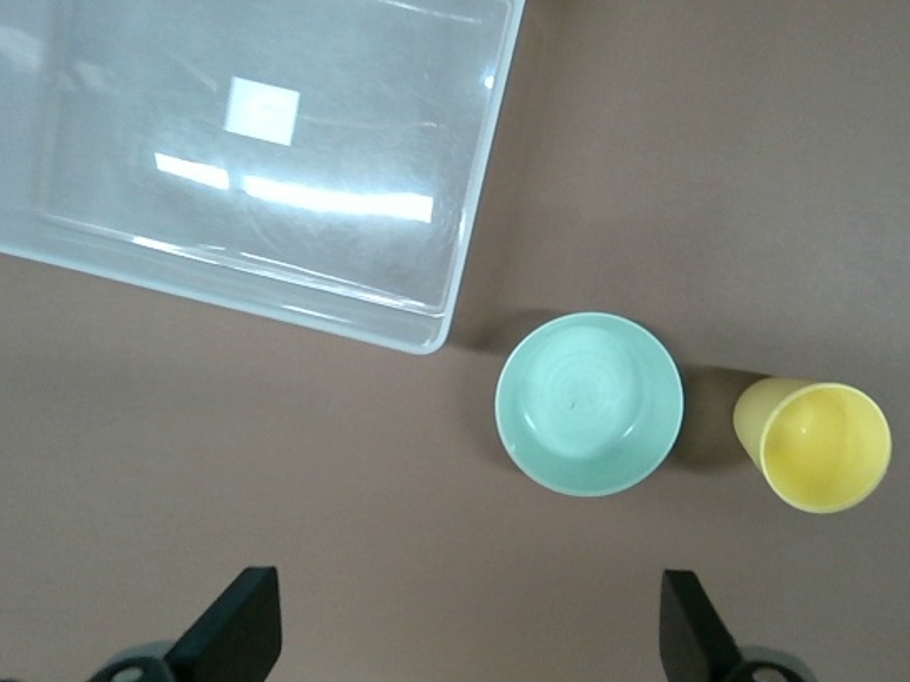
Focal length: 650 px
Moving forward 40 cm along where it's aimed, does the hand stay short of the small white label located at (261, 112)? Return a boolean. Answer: false
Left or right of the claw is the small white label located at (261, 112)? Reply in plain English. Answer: Measured against the claw, the small white label located at (261, 112) lies left.
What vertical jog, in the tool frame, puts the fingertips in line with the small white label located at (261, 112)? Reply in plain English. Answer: The TCP, moving up or down in the gripper's own frame to center on the small white label located at (261, 112), needs to go 20.5 cm up.
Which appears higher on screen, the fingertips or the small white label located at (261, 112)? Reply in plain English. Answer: In the photo, the small white label located at (261, 112) appears higher than the fingertips.
